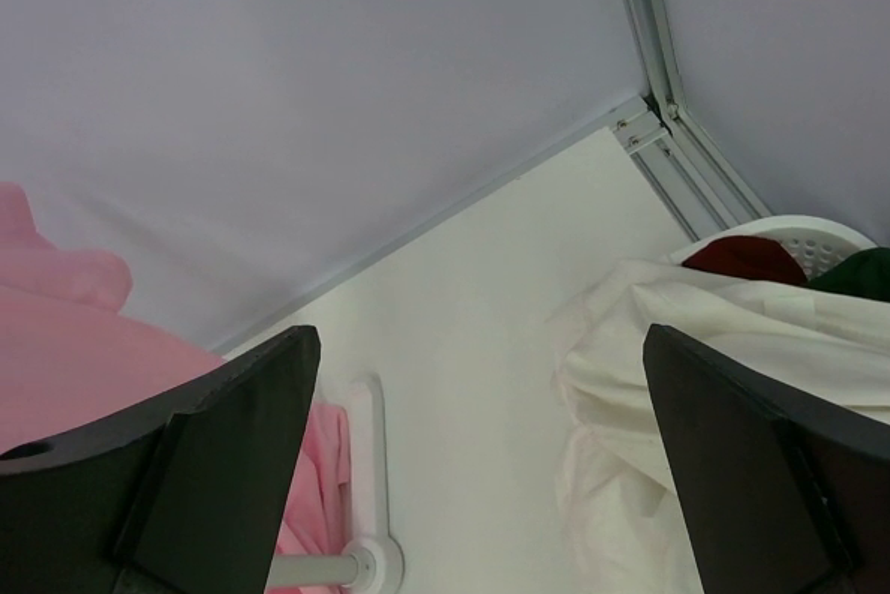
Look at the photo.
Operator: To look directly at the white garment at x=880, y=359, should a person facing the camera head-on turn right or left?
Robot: left
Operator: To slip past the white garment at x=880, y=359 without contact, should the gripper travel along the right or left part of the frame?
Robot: left
